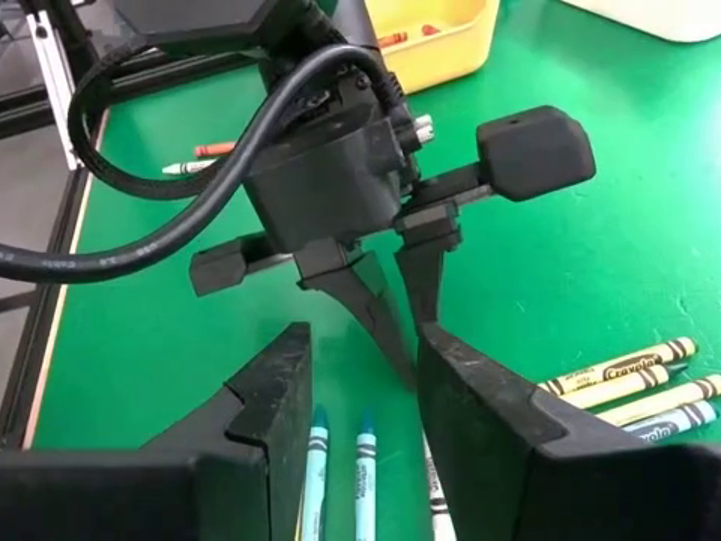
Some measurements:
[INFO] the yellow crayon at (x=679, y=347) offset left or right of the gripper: right: 15.2 centimeters
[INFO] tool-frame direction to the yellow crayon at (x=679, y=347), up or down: down
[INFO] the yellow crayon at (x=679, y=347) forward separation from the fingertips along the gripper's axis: 10.0 centimeters
